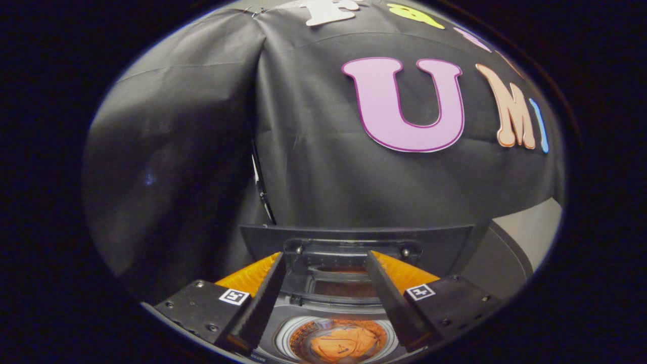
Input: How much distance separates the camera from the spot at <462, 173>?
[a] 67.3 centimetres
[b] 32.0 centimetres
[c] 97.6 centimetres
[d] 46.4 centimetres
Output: [b]
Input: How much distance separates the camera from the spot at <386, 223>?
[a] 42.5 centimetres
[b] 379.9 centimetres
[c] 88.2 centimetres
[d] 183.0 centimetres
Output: [a]
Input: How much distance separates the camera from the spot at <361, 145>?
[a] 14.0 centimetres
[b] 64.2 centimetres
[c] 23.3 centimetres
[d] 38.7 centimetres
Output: [d]
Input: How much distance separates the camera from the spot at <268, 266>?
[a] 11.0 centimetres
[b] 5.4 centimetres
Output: [a]
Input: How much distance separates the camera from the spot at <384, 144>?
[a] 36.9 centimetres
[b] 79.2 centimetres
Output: [a]
